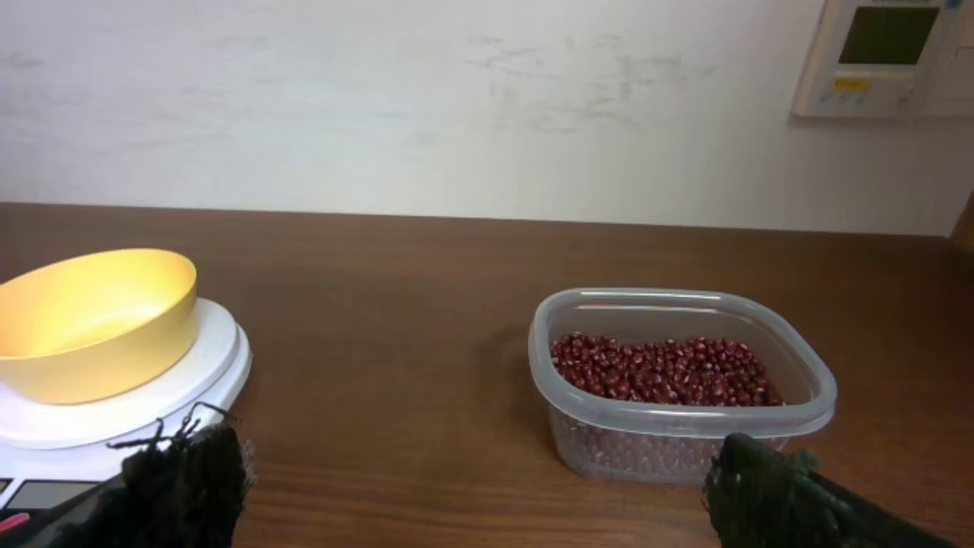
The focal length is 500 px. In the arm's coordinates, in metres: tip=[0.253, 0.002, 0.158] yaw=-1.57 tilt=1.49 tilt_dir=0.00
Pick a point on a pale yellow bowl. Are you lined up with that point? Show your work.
Pale yellow bowl: at (96, 311)
Spot straight below the gripper: below the image
Error right in the image: about -0.271 m
Error up in the image: about 0.219 m
Image right, in the arm's axes = (cos(yaw), sin(yaw)) = (cos(-1.57), sin(-1.57)) = (0.001, -1.000)
Image up, in the arm's axes = (-sin(yaw), cos(yaw)) = (1.000, 0.001)
Move = error right * image right + error up * image up = -0.271 * (0.001, -1.000) + 0.219 * (1.000, 0.001) = (0.219, 0.271) m
Target = tip + move = (0.253, 0.002) + (0.219, 0.271) = (0.472, 0.273) m
Distance to move = sqrt(0.219^2 + 0.271^2) = 0.348 m
Lined up (within 0.02 m)? 0.348 >= 0.02, so no
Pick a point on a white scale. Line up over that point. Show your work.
White scale: at (58, 461)
Spot straight below the gripper: below the image
Error right in the image: about -0.230 m
Error up in the image: about 0.115 m
Image right, in the arm's axes = (cos(yaw), sin(yaw)) = (cos(-1.57), sin(-1.57)) = (0.001, -1.000)
Image up, in the arm's axes = (-sin(yaw), cos(yaw)) = (1.000, 0.001)
Move = error right * image right + error up * image up = -0.230 * (0.001, -1.000) + 0.115 * (1.000, 0.001) = (0.115, 0.230) m
Target = tip + move = (0.253, 0.002) + (0.115, 0.230) = (0.368, 0.232) m
Distance to move = sqrt(0.115^2 + 0.230^2) = 0.257 m
Already lined up (within 0.02 m)? 0.257 >= 0.02, so no
